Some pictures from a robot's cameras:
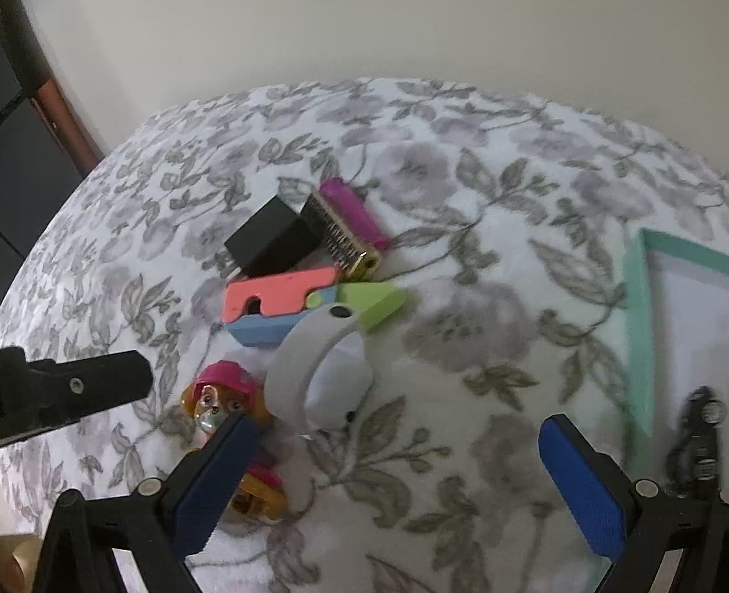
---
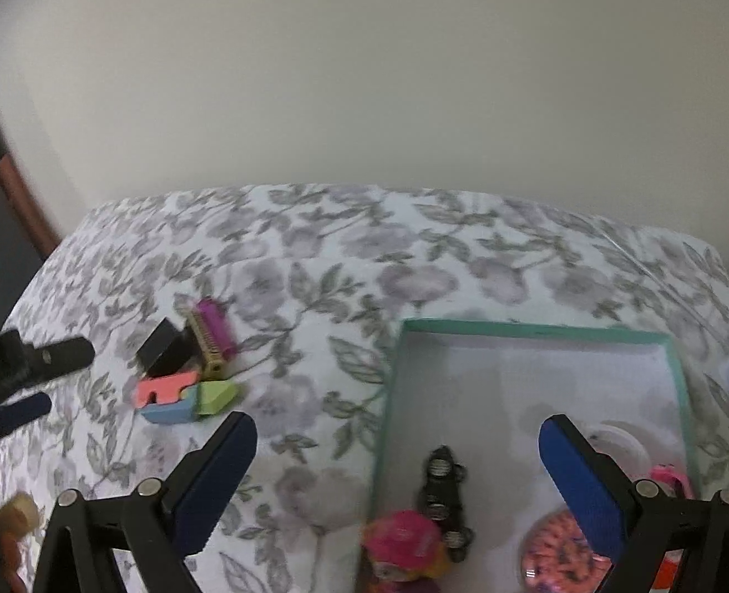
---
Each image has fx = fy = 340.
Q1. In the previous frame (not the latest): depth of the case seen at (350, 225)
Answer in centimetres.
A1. That's 20.9 centimeters.

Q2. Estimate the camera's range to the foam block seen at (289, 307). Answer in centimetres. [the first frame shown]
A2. About 18.3 centimeters from the camera.

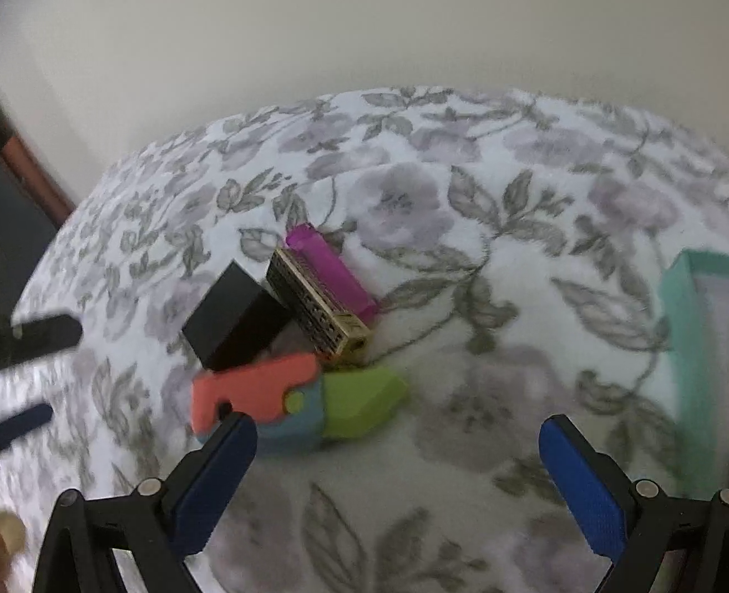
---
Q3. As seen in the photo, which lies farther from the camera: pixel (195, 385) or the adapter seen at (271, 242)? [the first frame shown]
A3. My answer is the adapter seen at (271, 242).

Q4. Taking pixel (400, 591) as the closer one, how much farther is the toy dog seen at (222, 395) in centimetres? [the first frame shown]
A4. The gap is 4.1 centimeters.

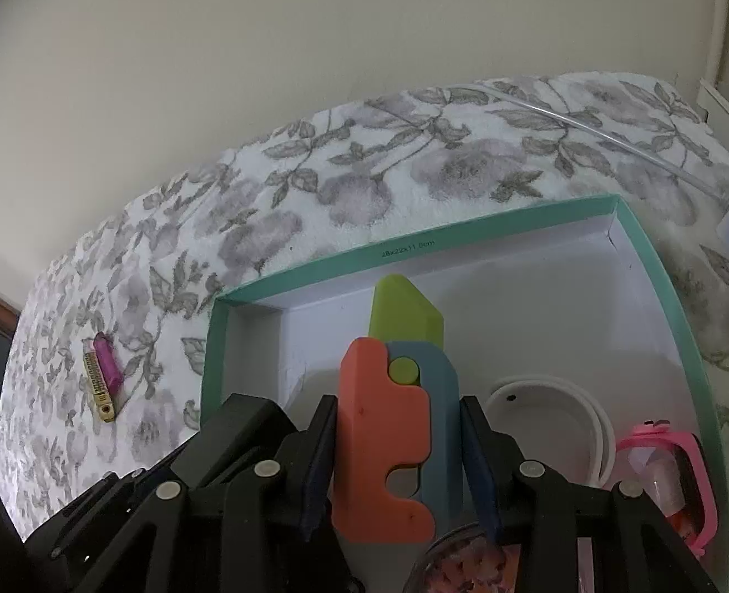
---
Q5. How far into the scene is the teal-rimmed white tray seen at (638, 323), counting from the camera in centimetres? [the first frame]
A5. Depth: 13.1 centimeters.

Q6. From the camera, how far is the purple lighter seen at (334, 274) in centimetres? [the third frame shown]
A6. 18.2 centimeters, roughly.

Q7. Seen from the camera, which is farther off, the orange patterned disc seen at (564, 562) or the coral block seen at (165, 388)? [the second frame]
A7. The coral block is more distant.

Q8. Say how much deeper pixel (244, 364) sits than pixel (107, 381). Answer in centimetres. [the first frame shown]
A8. It's 10.2 centimeters farther away.

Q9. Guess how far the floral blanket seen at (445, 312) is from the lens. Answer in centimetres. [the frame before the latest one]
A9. Approximately 16.1 centimeters.

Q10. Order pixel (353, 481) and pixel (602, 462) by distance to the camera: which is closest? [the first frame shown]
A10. Pixel (602, 462) is in front.

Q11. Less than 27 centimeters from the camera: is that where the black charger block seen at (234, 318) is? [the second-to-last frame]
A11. yes

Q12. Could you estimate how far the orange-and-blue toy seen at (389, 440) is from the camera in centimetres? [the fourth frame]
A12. Looks like 9.8 centimeters.

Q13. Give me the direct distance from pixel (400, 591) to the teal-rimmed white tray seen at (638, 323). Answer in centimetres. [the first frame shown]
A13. It comes to 17.4 centimeters.

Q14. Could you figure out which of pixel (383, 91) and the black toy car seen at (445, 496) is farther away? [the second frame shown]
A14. Farther: pixel (383, 91)

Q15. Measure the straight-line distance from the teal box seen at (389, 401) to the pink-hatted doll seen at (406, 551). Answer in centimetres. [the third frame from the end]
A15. About 11.4 centimeters.

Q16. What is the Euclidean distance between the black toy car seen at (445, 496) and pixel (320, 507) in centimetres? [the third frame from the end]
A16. Best guess: 8.9 centimeters.

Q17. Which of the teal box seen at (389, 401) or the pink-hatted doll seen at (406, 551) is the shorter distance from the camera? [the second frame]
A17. The pink-hatted doll is nearer the lens.

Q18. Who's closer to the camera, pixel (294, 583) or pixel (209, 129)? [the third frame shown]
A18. Pixel (294, 583) is nearer.

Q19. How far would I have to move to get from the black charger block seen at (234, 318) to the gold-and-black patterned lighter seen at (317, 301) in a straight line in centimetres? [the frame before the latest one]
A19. ~4.4 centimeters

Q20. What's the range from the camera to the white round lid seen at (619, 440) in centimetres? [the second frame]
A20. It's roughly 18.0 centimeters from the lens.

